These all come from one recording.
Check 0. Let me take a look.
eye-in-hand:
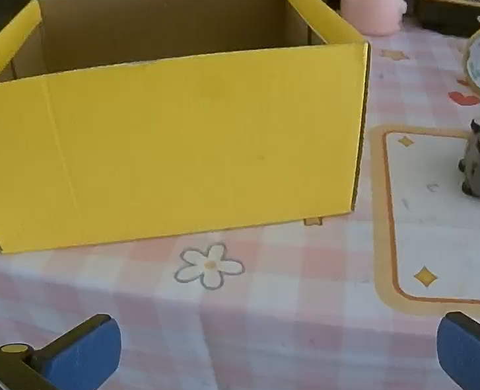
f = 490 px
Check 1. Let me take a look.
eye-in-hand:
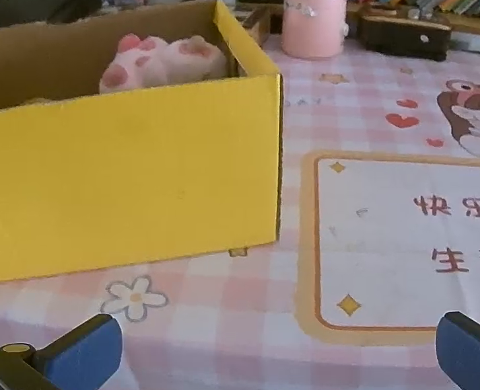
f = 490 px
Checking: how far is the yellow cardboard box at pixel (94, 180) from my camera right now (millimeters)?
269
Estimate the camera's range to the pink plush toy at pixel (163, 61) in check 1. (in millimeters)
368
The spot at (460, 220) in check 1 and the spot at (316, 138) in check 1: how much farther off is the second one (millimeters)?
107
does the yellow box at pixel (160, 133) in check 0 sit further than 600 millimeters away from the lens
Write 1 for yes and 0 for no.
0
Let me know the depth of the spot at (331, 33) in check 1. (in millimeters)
610
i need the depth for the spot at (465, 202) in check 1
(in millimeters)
356
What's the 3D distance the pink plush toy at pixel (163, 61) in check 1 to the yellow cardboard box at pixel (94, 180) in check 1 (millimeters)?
139
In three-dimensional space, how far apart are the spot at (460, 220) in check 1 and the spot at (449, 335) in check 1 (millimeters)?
241
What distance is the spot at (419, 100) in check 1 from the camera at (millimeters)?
521
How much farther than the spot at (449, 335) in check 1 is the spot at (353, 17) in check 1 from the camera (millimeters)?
575
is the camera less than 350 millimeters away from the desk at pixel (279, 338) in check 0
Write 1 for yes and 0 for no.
1
